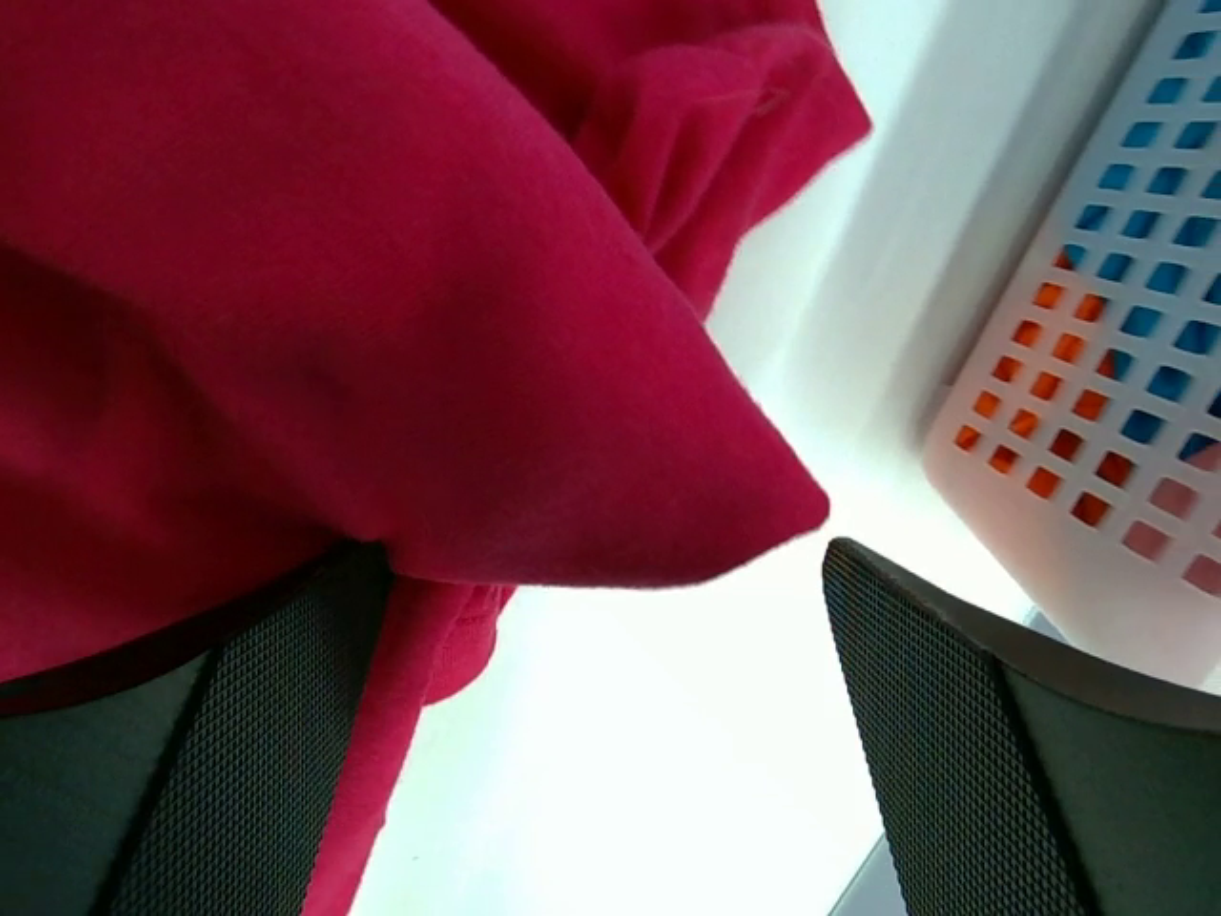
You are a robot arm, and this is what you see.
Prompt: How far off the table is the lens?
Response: around 13.3 centimeters

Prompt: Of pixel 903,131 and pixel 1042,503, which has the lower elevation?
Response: pixel 903,131

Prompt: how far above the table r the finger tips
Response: around 2.7 centimeters

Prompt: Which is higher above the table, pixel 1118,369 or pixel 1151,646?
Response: pixel 1151,646

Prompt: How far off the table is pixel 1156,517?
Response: around 7.5 centimeters

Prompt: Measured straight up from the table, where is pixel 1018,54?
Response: around 0.0 centimeters

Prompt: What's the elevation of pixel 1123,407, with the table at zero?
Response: around 5.6 centimeters

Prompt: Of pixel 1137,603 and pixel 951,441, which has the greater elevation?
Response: pixel 1137,603

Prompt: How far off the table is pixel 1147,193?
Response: around 3.2 centimeters

